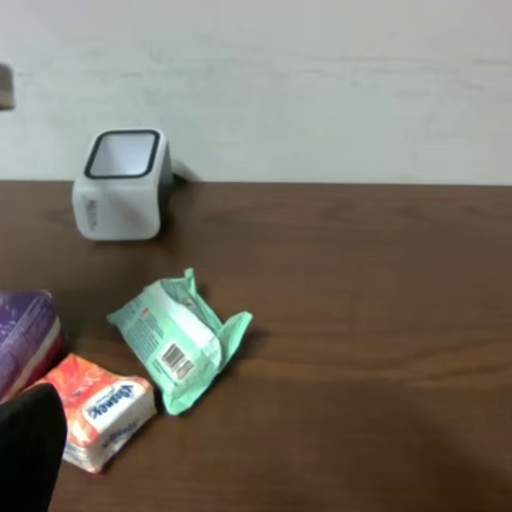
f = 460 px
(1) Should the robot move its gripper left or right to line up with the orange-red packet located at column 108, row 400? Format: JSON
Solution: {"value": "left"}
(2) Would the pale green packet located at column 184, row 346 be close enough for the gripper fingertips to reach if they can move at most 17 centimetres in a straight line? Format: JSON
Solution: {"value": false}
